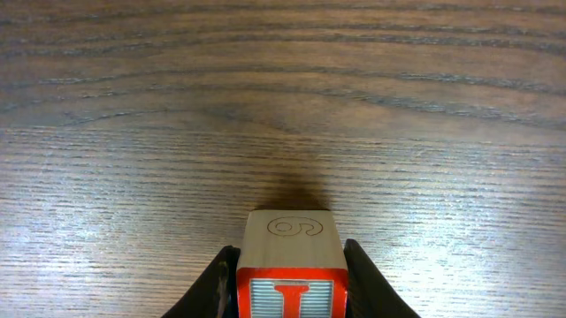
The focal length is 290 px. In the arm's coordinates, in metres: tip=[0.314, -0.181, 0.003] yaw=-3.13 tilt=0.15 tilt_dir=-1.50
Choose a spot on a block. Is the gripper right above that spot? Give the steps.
Block: at (292, 273)
Going straight down, the gripper lands at: (280, 260)
Error right in the image ≈ 0.004 m
Error up in the image ≈ 0.013 m, ignoring height (the point only appears below the landing spot because of the viewpoint)
Image right, in the arm's axes = (cos(yaw), sin(yaw)) = (cos(-3.13), sin(-3.13)) = (-1.000, -0.012)
Image up, in the arm's axes = (-sin(yaw), cos(yaw)) = (0.012, -1.000)
Move = error right * image right + error up * image up = 0.004 * (-1.000, -0.012) + 0.013 * (0.012, -1.000) = (-0.004, -0.013) m
Goal = tip + move = (0.314, -0.181) + (-0.004, -0.013) = (0.310, -0.194) m
Distance to move = sqrt((-0.004)^2 + (-0.013)^2) = 0.014 m
Lined up (within 0.02 m)? 0.014 < 0.02, so yes
